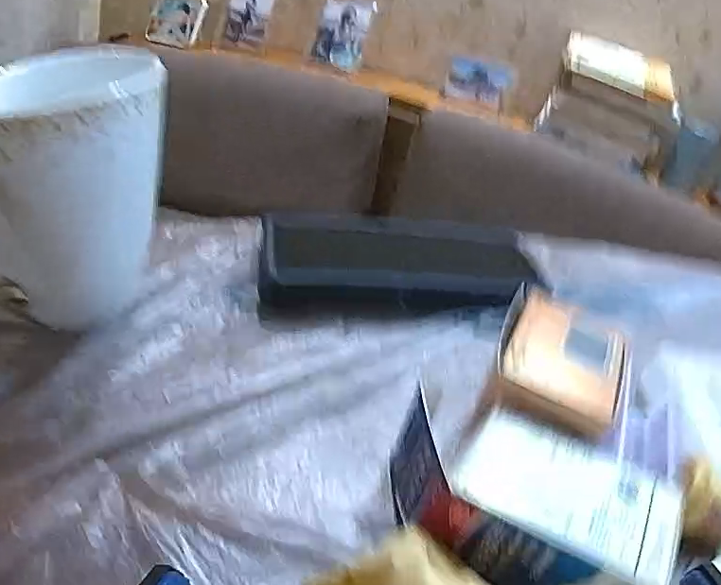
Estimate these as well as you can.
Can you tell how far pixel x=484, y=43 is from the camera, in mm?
It's roughly 1207 mm from the lens.
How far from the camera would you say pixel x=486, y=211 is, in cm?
It's 107.8 cm away.
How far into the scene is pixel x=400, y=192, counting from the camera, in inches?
Somewhere near 44.7 in.
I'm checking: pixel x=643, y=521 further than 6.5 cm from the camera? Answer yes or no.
Yes
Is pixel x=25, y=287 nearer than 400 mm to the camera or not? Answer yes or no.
Yes
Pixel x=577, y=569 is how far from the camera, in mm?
Approximately 150 mm.
